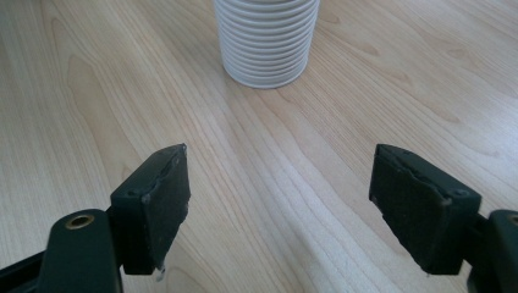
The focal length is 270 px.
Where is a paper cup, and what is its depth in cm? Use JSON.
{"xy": [265, 27], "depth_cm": 16.3}
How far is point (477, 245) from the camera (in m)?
0.064
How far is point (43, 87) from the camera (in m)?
0.216
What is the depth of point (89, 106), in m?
0.207
